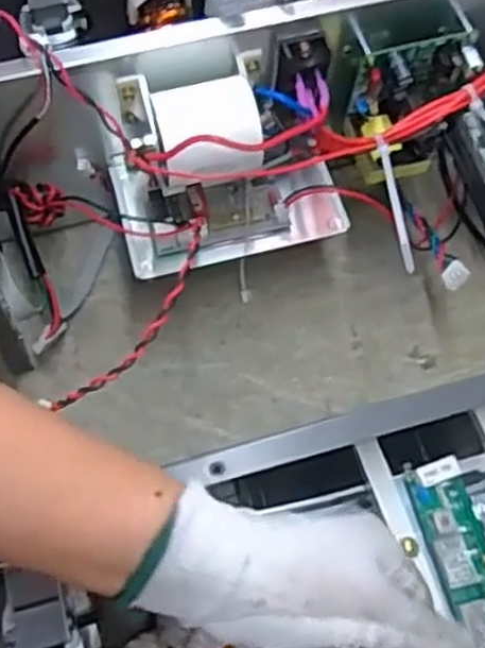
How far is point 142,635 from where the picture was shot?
21.66 inches

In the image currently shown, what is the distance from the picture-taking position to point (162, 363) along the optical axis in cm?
61.9

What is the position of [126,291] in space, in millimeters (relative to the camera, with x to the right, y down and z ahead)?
(-93, -27, 641)

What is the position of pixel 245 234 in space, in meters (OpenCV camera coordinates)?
(0.001, -0.063, 0.558)

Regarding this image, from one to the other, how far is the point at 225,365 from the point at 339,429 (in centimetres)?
22.5

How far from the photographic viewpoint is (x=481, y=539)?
0.443 m

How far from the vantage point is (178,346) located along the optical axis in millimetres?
624

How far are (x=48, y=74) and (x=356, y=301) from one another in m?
0.303

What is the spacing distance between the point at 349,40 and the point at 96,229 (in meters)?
0.258

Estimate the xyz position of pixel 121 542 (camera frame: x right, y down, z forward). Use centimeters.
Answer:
(-5.0, 8.5, 33.7)

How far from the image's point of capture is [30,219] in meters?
0.553

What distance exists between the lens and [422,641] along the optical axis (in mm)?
380

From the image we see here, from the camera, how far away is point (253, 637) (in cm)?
36.4

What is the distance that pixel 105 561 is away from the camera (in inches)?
13.45

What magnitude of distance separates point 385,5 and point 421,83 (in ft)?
0.245

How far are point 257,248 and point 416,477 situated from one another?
191 millimetres

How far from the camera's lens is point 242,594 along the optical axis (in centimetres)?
34.6
